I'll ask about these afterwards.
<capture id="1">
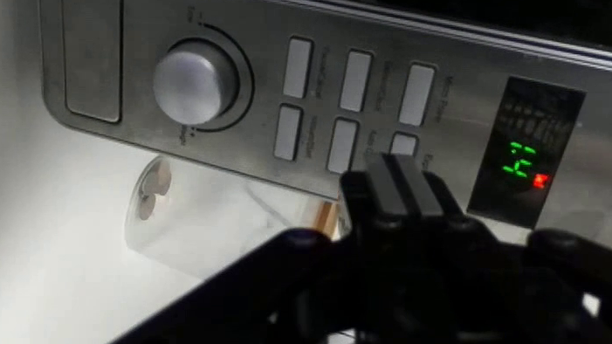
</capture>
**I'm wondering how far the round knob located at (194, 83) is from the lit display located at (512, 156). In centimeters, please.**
11.6

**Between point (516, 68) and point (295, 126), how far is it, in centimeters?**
8.1

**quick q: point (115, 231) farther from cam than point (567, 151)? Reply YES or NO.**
YES

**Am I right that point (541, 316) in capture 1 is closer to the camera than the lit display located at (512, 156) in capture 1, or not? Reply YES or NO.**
YES

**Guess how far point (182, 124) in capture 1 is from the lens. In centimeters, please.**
25.8

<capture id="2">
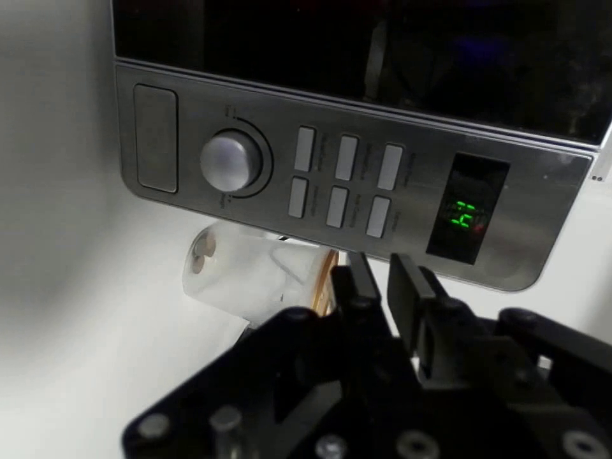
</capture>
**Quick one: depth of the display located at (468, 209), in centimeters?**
22.0

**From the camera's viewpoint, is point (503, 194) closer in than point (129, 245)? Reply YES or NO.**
YES

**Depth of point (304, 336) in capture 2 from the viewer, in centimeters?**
11.3

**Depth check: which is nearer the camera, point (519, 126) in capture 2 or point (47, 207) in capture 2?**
point (519, 126) in capture 2

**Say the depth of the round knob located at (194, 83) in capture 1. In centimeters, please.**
23.5

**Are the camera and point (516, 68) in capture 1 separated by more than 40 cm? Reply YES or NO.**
NO

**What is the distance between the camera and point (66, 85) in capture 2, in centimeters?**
23.9

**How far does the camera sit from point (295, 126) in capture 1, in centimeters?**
24.1

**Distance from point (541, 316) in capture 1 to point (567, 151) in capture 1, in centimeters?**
12.8

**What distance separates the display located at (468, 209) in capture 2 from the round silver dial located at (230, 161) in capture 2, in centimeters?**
11.9

